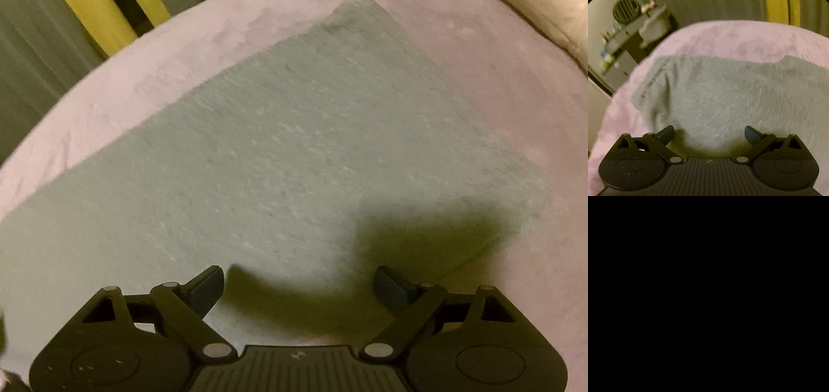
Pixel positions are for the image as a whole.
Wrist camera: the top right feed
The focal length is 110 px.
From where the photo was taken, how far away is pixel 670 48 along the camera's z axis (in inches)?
15.53

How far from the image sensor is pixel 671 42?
42.7 centimetres

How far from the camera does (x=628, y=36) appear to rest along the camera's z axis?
92.5cm

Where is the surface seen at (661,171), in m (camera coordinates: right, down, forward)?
(-0.026, 0.038, 0.048)

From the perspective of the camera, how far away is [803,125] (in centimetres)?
12.7

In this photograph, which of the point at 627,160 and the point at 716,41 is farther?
the point at 716,41

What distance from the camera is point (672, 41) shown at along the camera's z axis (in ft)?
1.405

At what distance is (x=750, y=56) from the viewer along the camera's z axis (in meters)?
0.245

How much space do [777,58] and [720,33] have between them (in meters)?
0.222

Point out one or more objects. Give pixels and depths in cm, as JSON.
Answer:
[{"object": "dresser", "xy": [622, 40], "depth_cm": 89.0}, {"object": "pink bed cover", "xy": [738, 39], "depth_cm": 29.8}]

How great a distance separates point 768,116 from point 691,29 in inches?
19.72

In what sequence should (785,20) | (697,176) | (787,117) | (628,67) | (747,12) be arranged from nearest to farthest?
1. (697,176)
2. (787,117)
3. (785,20)
4. (747,12)
5. (628,67)

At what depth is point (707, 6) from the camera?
91.5 centimetres

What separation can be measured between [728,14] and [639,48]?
113.4 cm

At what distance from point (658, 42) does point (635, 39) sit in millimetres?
358

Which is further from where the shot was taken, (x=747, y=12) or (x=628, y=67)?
(x=628, y=67)

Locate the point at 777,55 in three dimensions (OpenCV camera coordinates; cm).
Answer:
(16.6, -11.0, 22.4)

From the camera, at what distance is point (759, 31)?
304 mm
